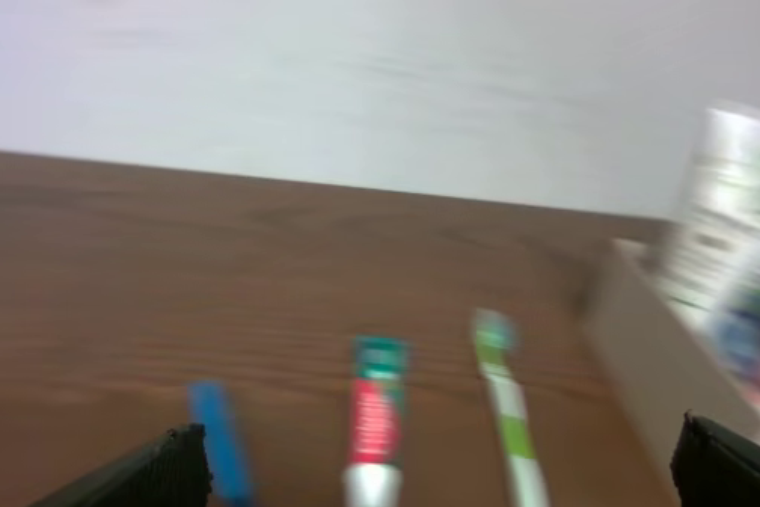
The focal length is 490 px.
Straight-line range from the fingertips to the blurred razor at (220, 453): 21.1 cm.
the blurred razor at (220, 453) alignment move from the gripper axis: 11.3 cm left / 13.0 cm down.
